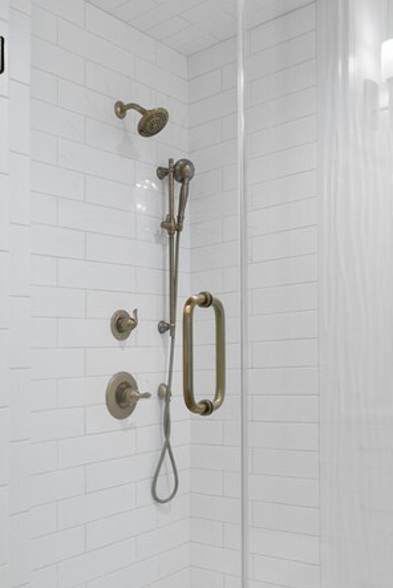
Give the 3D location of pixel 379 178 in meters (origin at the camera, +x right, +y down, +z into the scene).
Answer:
(0.29, -0.18, 1.15)

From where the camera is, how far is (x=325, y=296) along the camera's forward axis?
1.18m

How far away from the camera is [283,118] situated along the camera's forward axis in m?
1.28

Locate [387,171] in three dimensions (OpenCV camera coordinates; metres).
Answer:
(0.30, -0.19, 1.13)

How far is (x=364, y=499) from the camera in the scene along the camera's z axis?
1075 mm

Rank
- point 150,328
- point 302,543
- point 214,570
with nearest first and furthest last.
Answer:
point 302,543 → point 214,570 → point 150,328

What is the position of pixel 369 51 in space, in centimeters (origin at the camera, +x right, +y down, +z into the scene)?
(28, -38, 118)

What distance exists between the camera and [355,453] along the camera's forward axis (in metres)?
1.10

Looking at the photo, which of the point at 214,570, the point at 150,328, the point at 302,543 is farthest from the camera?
the point at 150,328

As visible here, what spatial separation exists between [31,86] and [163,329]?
73 centimetres

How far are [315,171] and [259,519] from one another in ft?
2.09

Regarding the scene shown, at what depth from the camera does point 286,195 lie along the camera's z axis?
1.24 m

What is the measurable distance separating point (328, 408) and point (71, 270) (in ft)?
2.78

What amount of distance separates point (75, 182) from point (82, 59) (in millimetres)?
317

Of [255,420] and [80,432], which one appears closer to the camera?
[255,420]

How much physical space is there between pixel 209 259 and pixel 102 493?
0.71 m

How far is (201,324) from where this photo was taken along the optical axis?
1421 millimetres

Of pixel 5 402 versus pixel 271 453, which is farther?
pixel 5 402

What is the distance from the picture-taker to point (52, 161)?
1765 millimetres

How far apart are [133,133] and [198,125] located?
26 cm

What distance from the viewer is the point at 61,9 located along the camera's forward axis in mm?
1830

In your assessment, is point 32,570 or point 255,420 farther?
point 32,570

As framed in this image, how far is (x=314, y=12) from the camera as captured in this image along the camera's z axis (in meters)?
1.27
